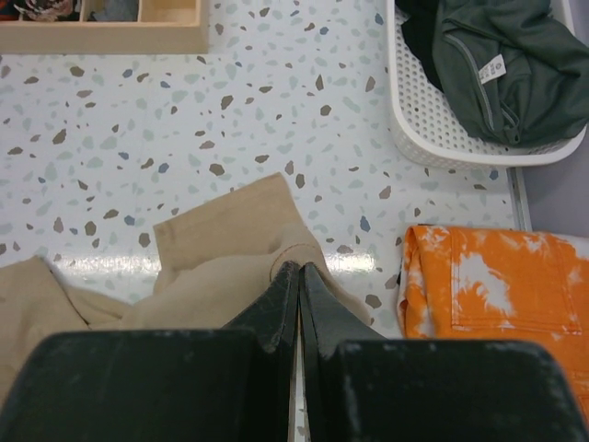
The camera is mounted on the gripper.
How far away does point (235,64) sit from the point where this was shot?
It's roughly 52.4 cm from the lens.
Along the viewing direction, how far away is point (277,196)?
Maybe 47.8 cm.
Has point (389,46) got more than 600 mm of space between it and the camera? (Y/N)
N
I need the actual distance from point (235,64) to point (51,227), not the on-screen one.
Best guess: 33.2 cm.
